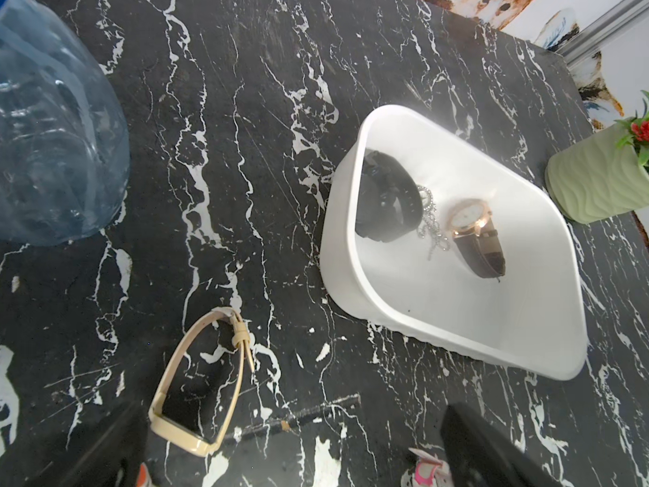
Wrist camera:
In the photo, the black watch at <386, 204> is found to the right of the gripper.
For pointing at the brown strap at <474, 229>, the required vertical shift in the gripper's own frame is down.
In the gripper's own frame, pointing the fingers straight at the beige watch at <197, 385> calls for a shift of 6 cm to the left and 7 cm down.
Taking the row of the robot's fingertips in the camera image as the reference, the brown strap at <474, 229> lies above it.
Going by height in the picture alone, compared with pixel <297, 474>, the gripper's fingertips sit higher.
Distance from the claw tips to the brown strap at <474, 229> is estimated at 27 cm.
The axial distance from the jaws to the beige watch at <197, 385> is 7 cm.
